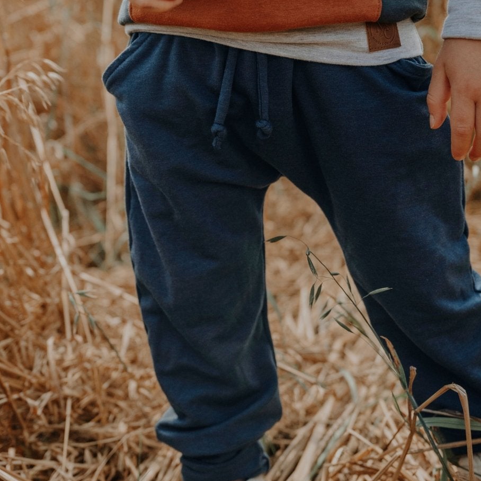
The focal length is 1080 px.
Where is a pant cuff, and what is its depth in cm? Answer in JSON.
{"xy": [225, 466], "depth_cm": 100.7}
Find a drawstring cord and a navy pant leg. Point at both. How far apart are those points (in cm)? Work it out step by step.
Drawstring cord: pixel (227, 97), depth ≈ 87.4 cm
Navy pant leg: pixel (199, 255), depth ≈ 93.4 cm
Gap across the image ≈ 13.2 cm
Depth gap = 93.4 − 87.4 = 6.0 cm
Distance = √(gap across the image² + depth gap²) = √(13.2² + 6.0²) = 14.5 cm
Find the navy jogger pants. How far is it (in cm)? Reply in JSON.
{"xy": [222, 233], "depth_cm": 93.1}
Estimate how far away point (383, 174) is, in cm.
88.1
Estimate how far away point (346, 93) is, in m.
0.871
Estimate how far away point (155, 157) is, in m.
0.903
